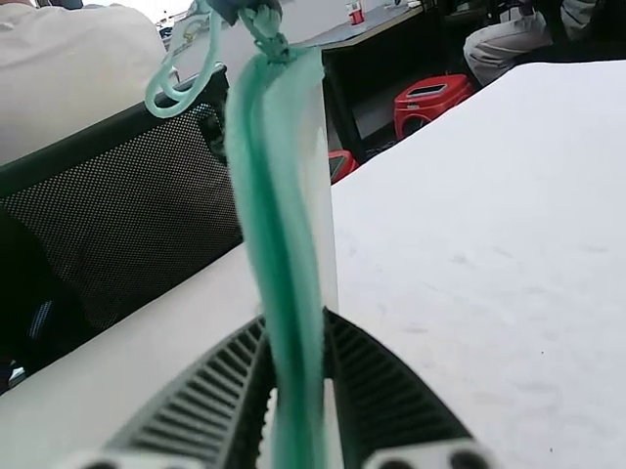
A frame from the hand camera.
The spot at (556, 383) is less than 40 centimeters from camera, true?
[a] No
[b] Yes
[b] Yes
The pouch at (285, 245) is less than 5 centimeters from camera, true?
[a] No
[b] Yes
[a] No
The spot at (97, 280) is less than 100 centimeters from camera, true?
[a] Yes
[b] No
[a] Yes
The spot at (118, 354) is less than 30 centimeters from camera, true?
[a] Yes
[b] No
[b] No
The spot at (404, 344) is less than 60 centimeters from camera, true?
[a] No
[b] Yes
[b] Yes
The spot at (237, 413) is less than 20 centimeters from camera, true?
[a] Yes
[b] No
[a] Yes
